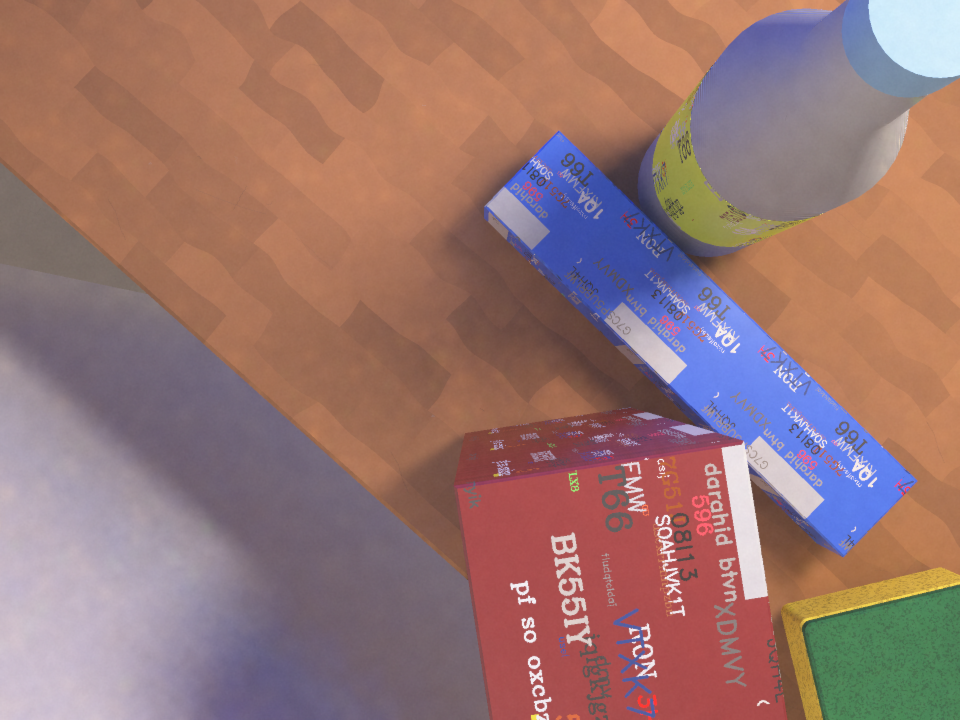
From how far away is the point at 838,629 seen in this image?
0.422 meters

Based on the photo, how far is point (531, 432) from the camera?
0.401m

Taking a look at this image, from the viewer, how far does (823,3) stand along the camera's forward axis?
18.09 inches

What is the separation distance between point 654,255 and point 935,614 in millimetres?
177

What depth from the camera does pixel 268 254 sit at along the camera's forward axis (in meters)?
0.459

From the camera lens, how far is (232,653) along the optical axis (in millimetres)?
453

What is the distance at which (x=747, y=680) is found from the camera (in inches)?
10.25

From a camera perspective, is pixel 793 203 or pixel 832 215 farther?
pixel 832 215

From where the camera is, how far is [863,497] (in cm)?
42.4

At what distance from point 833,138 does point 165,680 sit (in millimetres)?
286

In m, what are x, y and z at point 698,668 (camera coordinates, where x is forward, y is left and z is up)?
(0.260, -0.052, -0.074)

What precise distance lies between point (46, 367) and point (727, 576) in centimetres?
44.6

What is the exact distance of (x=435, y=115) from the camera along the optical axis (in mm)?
459

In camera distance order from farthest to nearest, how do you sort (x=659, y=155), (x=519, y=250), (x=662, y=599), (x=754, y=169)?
(x=519, y=250) → (x=659, y=155) → (x=754, y=169) → (x=662, y=599)

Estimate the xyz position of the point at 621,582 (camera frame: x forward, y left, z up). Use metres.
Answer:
(0.260, -0.034, -0.053)

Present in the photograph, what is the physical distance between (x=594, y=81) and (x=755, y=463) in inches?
6.79

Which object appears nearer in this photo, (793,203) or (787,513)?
(793,203)
